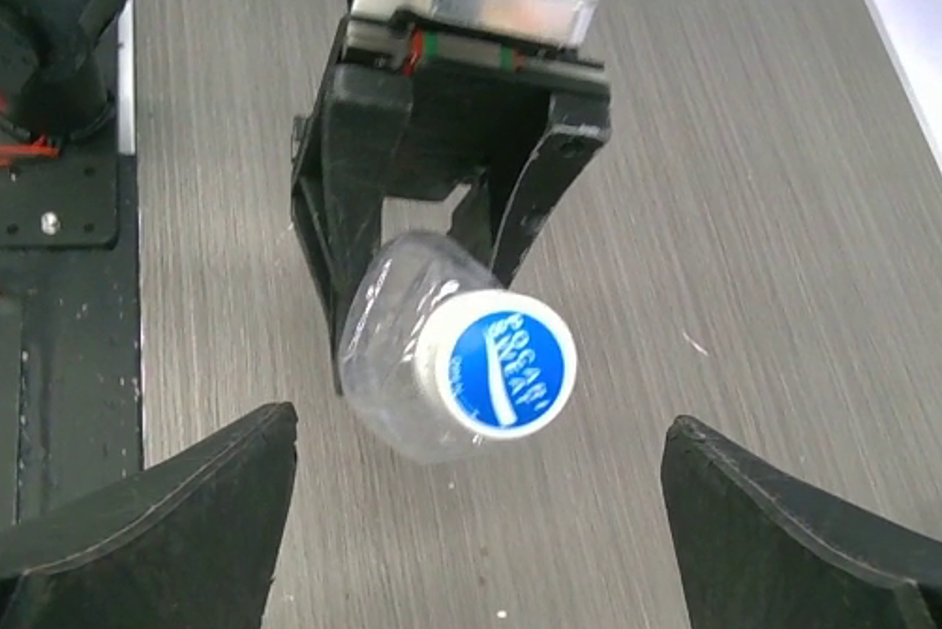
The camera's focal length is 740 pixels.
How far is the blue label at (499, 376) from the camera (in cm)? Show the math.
Actual size ≈ 2.3 cm
Edges: (465, 411), (548, 329)
Apparent size = √((548 − 465)² + (411 − 329)²) = 117 px
Distance = focal length × actual size / apparent size = 740 × 2.3 / 117 = 14.5 cm
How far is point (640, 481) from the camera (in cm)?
48.6
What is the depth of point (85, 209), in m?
0.440
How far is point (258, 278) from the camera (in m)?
0.464
